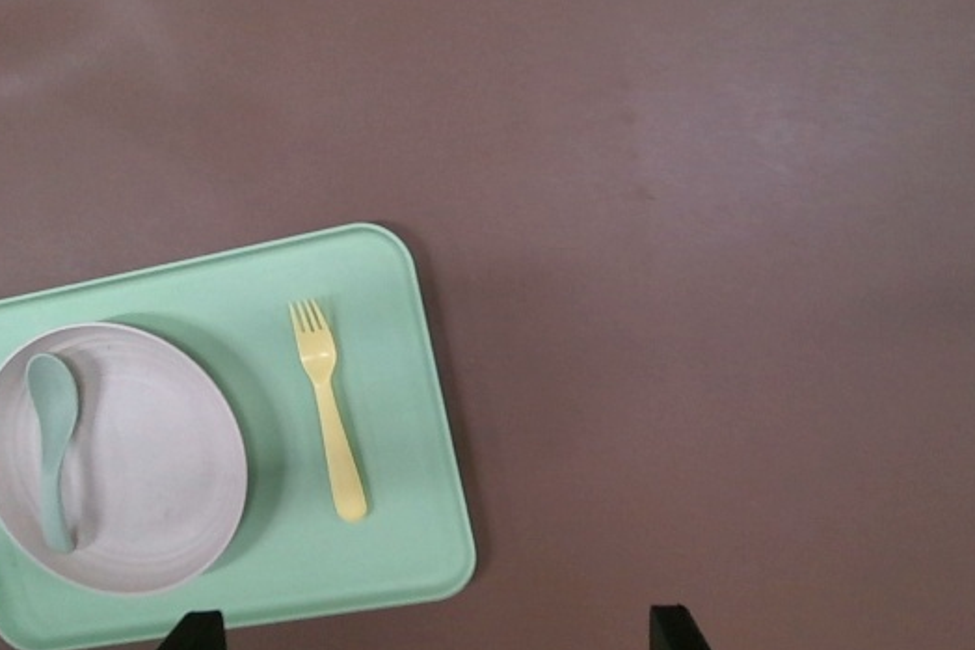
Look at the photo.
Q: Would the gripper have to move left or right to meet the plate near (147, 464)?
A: Left.
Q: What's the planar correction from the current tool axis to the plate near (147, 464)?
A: 23.1 centimeters left / 6.0 centimeters down.
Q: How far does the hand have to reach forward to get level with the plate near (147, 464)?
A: 35.2 centimeters.
